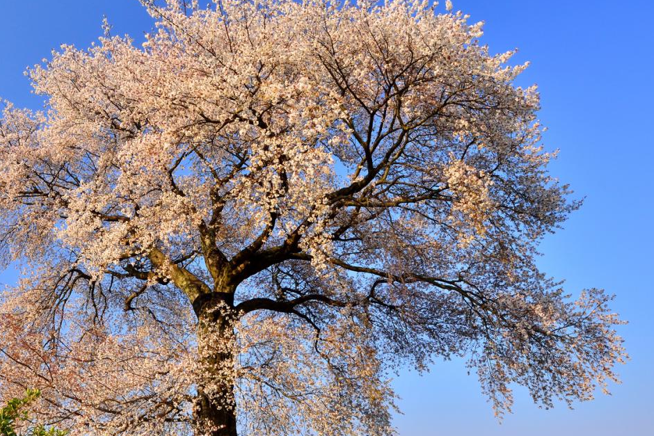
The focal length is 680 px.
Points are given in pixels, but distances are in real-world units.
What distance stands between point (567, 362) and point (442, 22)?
846 cm

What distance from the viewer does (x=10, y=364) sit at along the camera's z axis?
50.0ft

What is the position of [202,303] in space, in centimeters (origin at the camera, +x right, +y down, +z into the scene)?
(-311, 214, 1697)

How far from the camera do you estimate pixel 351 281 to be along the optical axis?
17.2m

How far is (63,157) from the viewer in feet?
60.4

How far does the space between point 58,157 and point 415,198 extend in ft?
32.3

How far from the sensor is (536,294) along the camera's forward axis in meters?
17.1

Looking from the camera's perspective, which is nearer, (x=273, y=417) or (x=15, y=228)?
(x=273, y=417)

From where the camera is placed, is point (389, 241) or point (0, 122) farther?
point (0, 122)

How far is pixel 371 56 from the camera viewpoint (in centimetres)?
1549

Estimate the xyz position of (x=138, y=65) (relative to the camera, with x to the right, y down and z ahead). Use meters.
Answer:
(-5.02, -4.10, 17.76)

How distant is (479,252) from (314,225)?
4395 mm

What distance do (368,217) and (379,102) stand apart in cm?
269

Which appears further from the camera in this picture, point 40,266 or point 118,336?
point 40,266

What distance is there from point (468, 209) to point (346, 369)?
488 cm

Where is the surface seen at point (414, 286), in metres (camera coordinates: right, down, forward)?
(2.18, 1.73, 17.74)

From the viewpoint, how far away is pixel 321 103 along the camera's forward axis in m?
15.8

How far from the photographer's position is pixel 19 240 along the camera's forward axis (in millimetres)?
19754

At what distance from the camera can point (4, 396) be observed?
15.2m

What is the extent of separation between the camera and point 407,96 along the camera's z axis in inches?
607

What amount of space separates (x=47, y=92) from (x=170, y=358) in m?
8.72
